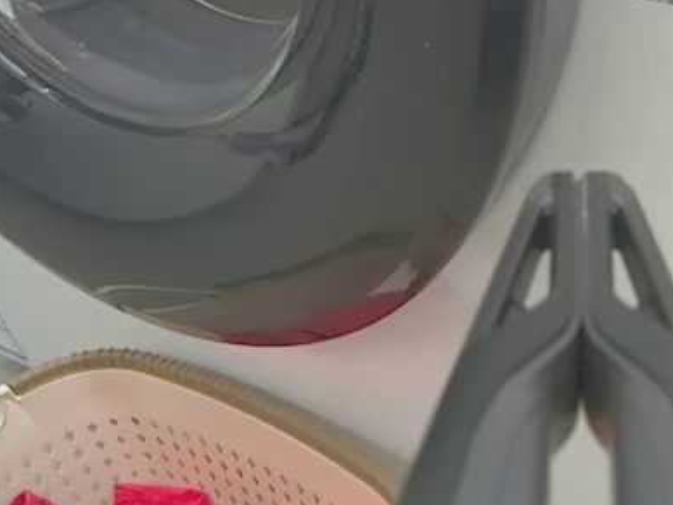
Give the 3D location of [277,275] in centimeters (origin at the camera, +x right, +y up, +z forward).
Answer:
(-2.4, -1.0, 37.5)

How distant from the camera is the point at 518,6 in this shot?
0.240 meters

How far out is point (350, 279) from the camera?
1.151 ft

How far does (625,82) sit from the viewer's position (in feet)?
0.901

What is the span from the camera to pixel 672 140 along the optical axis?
276 mm

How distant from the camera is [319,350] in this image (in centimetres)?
46.7

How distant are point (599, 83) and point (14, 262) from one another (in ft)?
1.487

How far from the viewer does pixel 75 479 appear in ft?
1.953

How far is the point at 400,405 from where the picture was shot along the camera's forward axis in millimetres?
457

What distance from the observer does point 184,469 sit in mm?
583

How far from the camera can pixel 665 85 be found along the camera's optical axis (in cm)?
26.7

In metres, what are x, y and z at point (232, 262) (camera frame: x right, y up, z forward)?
(-0.044, -0.004, 0.389)

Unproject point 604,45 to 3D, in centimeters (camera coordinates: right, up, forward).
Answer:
(8.8, 7.0, 27.2)
